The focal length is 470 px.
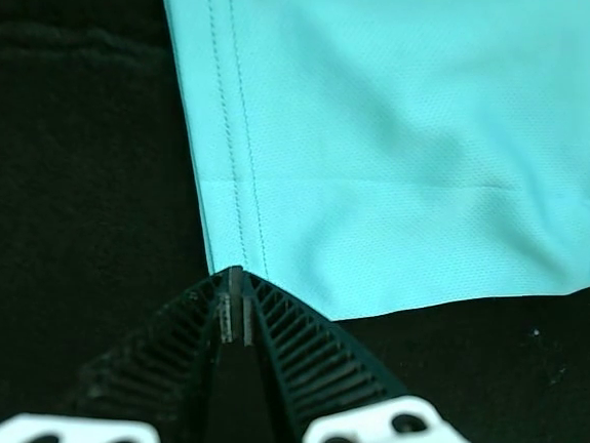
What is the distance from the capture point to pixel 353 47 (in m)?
0.160

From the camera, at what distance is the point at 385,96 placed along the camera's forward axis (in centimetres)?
16.6

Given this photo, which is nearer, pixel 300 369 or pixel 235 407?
pixel 300 369

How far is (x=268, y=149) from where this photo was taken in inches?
6.55

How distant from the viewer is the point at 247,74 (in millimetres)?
159

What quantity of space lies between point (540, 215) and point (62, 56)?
18.3 centimetres

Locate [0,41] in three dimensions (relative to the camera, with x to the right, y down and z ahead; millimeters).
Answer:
(-101, -62, 157)

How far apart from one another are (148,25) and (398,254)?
0.402ft

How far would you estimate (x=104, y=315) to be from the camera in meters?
0.190

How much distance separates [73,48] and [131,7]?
0.082 ft

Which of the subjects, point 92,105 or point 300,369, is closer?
point 300,369

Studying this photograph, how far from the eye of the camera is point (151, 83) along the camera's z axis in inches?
6.41

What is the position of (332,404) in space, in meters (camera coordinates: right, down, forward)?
(0.007, 0.034, 0.087)

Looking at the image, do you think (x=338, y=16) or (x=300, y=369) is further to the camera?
(x=338, y=16)

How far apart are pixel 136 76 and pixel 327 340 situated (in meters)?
0.116

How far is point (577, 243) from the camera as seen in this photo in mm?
184

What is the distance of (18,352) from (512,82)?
223 millimetres

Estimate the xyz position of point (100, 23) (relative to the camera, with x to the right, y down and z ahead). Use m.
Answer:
(-0.066, -0.067, 0.157)

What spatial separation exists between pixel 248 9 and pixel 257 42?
0.010 meters

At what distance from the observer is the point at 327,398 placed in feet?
0.289

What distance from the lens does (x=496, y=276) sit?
0.187 metres
